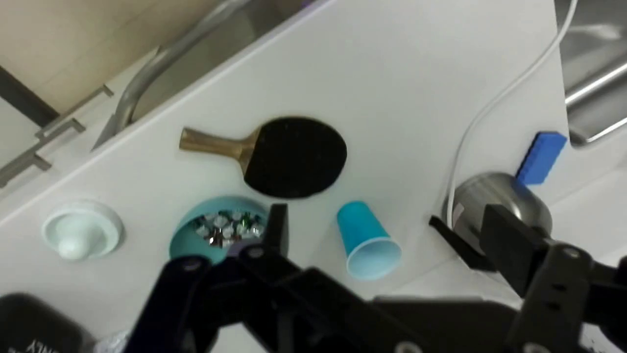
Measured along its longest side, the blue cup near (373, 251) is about 12.6 cm.
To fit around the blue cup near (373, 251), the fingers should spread 6.9 cm.
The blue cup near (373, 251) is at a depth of 55.5 cm.
